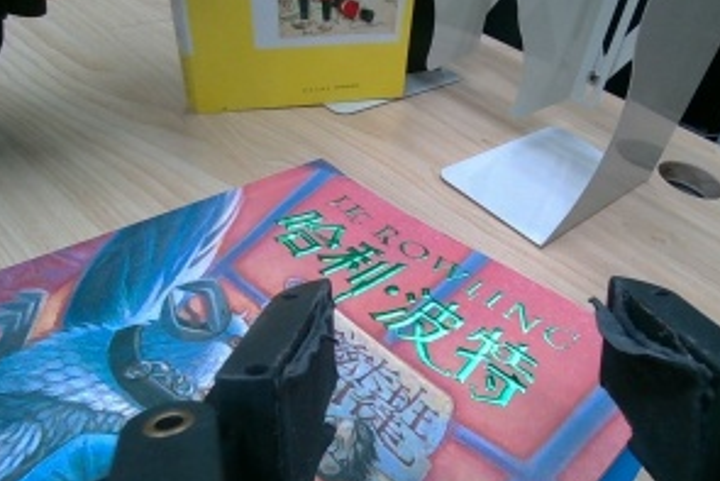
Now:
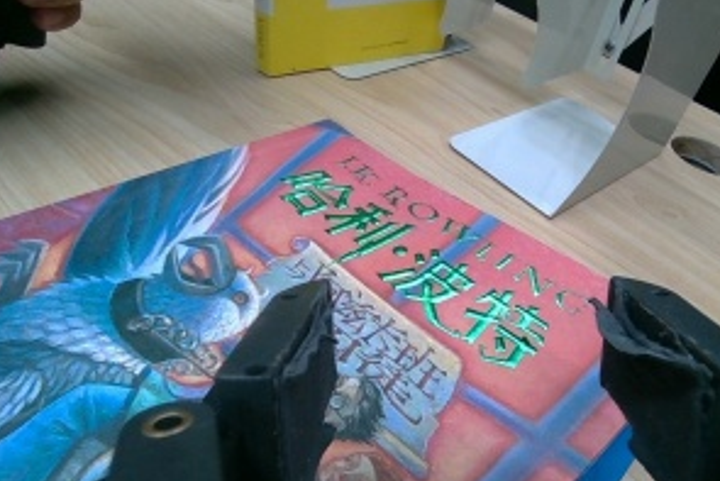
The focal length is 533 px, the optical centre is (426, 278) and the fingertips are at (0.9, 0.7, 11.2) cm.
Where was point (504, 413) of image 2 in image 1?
[494, 453]
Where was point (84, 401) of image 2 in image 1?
[82, 451]
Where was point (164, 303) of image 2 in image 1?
[161, 350]
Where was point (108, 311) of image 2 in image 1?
[106, 359]
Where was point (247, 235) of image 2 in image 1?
[242, 278]
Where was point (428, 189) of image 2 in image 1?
[418, 227]
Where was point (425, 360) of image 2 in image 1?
[418, 400]
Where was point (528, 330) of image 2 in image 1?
[517, 367]
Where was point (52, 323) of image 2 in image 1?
[51, 373]
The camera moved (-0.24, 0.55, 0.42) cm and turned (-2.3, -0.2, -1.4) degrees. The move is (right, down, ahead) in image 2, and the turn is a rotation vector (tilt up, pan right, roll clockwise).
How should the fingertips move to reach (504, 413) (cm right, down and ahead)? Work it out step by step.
Same point in image 1: (494, 453)
Lens distortion: small
With the camera's turn undone = (494, 453) rotated by (2.3, 0.2, 1.4) degrees = (491, 431)
Shift in y = 431 − 413 = 18 px
Pixels from centre = 431 − 278 = 153 px
Depth = (focal length × move down − pixels from centre × move ahead) ÷ shift = (533 × 0.55 − 153 × 0.42) ÷ 18 = (293.15 − 64.26) ÷ 18 = 228.89 ÷ 18 = 12.7 cm
Right of the camera = (x − centre x) × depth ÷ focal length = (504 − 426) × 12.7 ÷ 533 = 1.9 cm
Down from the camera = (y − centre y) × depth ÷ focal length = (413 − 278) × 12.7 ÷ 533 = 3.2 cm
From the fingertips = (right, down, depth) − fingertips = (1.9, 3.2, 12.7) − (0.9, 0.7, 11.2) = (1.0, 2.5, 1.5) cm
Is that point where the fingertips would close? no
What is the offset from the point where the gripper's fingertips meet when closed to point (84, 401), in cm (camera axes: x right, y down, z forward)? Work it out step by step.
Same point in image 1: (82, 451)
Lens distortion: small
With the camera's turn undone = (82, 451) rotated by (2.3, 0.2, 1.4) degrees = (85, 419)
Shift in y = 419 − 401 = 18 px
Pixels from centre = 419 − 278 = 141 px
Depth = (focal length × move down − pixels from centre × move ahead) ÷ shift = (533 × 0.55 − 141 × 0.42) ÷ 18 = (293.15 − 59.22) ÷ 18 = 233.93 ÷ 18 = 13.0 cm
Right of the camera = (x − centre x) × depth ÷ focal length = (84 − 426) × 13.0 ÷ 533 = -8.3 cm
Down from the camera = (y − centre y) × depth ÷ focal length = (401 − 278) × 13.0 ÷ 533 = 3.0 cm
From the fingertips = (right, down, depth) − fingertips = (-8.3, 3.0, 13.0) − (0.9, 0.7, 11.2) = (-9.2, 2.3, 1.8) cm
Is that point where the fingertips would close? no
